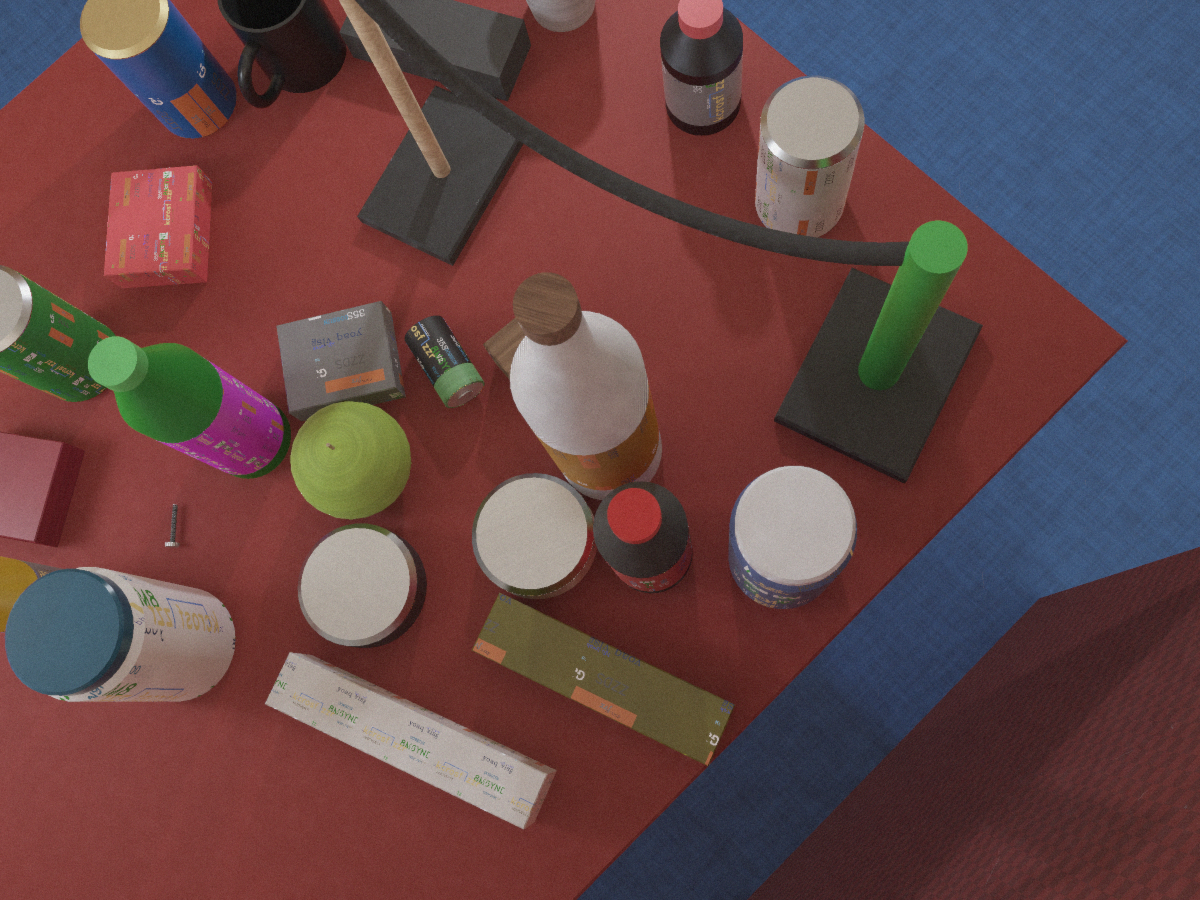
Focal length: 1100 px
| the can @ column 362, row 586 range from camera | 0.756 metres |
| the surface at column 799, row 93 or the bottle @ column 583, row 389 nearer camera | the bottle @ column 583, row 389 |
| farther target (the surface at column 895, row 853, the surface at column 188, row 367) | the surface at column 895, row 853 |
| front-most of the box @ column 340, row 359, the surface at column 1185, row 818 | the surface at column 1185, row 818 |
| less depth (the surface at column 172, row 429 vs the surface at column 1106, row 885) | the surface at column 1106, row 885 |
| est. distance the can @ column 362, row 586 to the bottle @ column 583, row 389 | 0.271 metres |
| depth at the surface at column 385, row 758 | 0.721 metres |
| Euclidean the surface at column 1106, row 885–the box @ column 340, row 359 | 0.584 metres |
